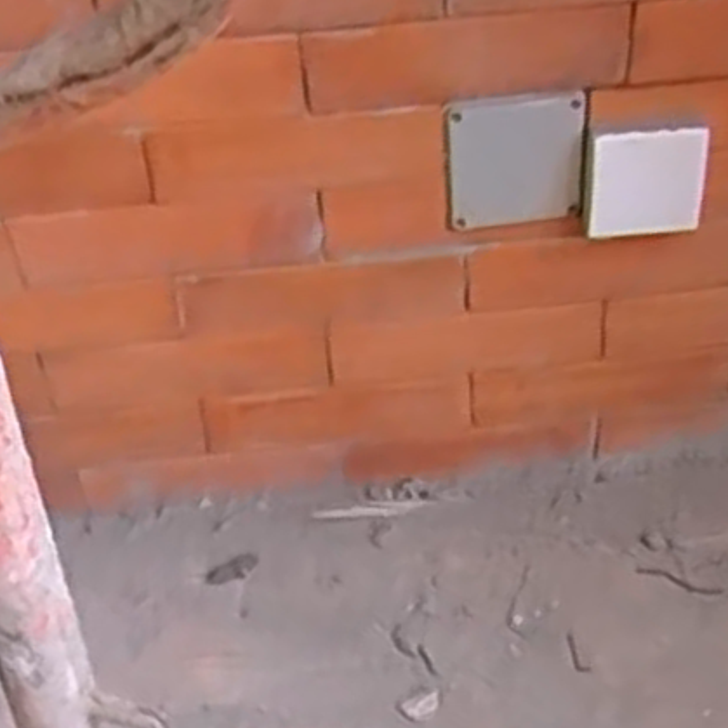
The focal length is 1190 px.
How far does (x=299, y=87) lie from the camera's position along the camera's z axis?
2.754ft

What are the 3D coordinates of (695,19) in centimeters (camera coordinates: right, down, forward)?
(23.2, -24.0, 83.2)

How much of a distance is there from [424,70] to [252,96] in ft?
0.399

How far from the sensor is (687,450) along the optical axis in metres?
1.083

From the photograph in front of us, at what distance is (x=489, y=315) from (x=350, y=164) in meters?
0.183

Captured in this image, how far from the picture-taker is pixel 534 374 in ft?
3.363

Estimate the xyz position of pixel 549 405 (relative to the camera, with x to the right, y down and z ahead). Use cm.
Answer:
(16.5, 3.7, 105.1)

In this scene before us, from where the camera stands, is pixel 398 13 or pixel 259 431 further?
pixel 259 431

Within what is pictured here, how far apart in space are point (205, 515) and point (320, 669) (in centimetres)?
19.9

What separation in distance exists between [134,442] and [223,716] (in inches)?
9.77

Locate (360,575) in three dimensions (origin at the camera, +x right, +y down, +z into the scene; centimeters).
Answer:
(-0.3, 17.9, 99.8)

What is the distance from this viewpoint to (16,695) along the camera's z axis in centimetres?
58.5

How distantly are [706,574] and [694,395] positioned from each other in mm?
168

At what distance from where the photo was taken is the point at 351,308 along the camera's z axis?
0.964 metres

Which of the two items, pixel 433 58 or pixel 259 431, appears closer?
pixel 433 58

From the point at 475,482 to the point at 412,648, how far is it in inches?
7.84

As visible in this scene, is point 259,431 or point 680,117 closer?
point 680,117

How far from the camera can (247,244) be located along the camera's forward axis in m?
0.914

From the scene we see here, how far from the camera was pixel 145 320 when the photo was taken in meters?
0.947

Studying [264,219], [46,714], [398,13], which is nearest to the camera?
[46,714]

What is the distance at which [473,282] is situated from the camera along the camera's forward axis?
37.78 inches

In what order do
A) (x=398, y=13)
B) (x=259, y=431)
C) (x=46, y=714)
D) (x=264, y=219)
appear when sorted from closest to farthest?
1. (x=46, y=714)
2. (x=398, y=13)
3. (x=264, y=219)
4. (x=259, y=431)

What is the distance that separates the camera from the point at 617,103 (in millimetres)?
866
